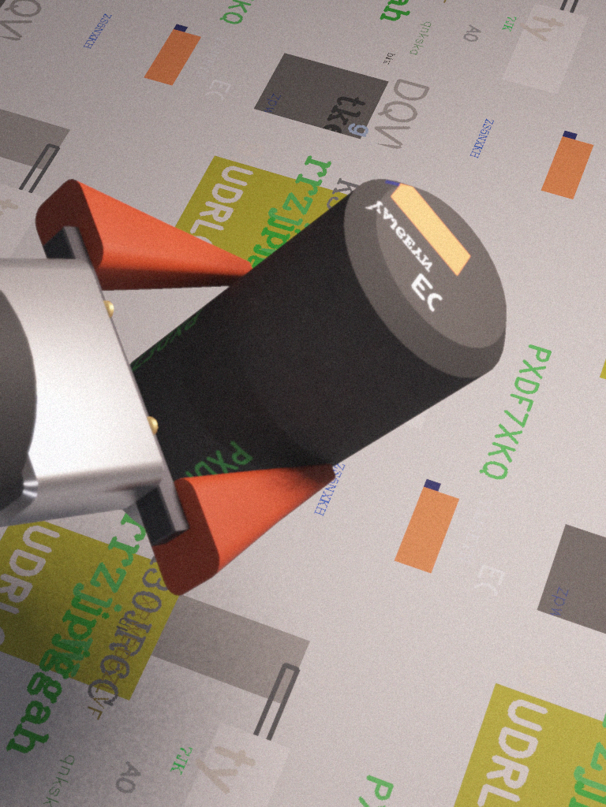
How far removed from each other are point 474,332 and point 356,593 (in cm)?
20.9

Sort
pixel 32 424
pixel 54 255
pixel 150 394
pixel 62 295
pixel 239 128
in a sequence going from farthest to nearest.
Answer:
pixel 239 128 > pixel 150 394 > pixel 54 255 > pixel 62 295 > pixel 32 424

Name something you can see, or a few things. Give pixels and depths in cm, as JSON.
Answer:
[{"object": "jar", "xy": [328, 340], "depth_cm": 38.4}]

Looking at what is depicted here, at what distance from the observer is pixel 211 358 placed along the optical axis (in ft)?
1.35

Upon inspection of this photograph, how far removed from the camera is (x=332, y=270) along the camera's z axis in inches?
14.95

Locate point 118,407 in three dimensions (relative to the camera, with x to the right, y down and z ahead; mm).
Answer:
(-46, 1, 362)

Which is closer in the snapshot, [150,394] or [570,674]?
[150,394]

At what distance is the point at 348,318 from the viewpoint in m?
0.38

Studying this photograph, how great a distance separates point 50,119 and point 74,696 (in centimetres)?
29.9

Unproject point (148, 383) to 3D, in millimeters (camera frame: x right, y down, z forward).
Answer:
(-46, -6, 432)

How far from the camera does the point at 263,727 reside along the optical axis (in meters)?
0.55

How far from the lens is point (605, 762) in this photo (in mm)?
536

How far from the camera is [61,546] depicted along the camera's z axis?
1.923ft

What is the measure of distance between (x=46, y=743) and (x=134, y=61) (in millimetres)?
354

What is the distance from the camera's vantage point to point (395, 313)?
0.37 m

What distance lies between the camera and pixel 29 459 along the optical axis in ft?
1.10

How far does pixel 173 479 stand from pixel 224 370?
43 millimetres
